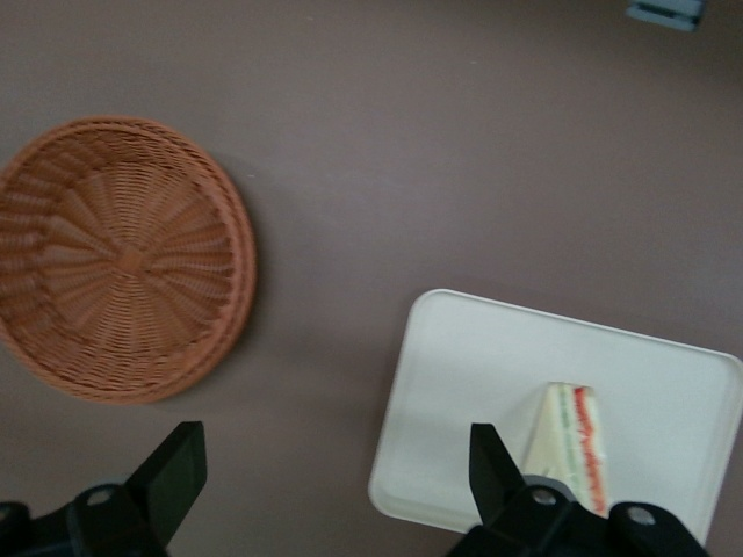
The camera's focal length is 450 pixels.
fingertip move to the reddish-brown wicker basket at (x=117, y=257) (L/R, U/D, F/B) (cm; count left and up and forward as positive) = +26.8, +2.7, +33.9
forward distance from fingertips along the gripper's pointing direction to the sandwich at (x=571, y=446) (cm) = 26.7
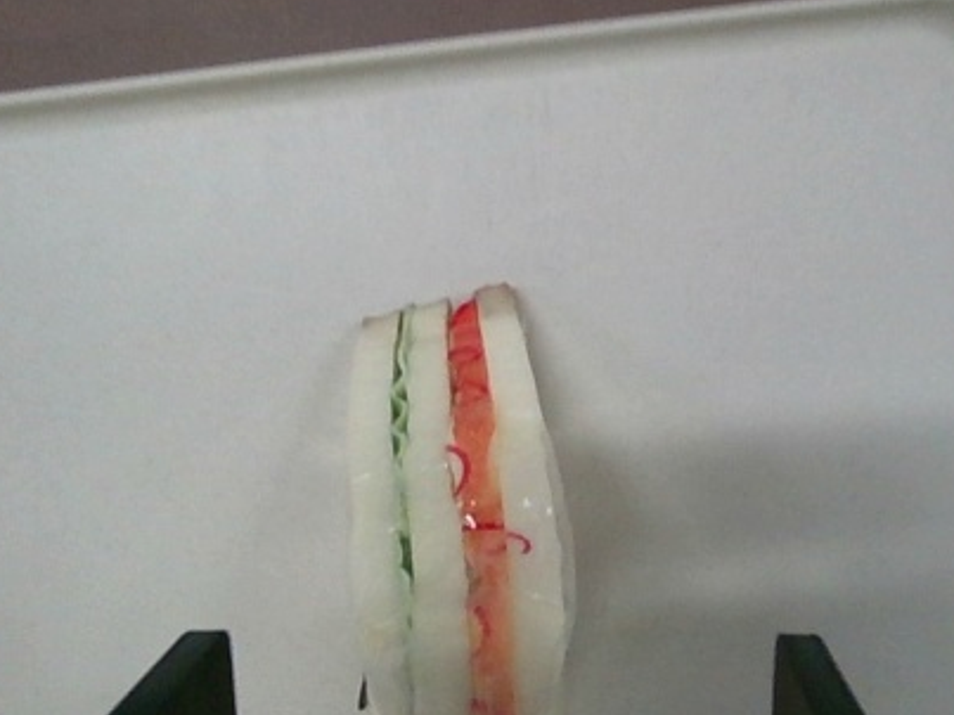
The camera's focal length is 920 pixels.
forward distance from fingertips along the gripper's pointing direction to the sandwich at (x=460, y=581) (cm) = 4.2
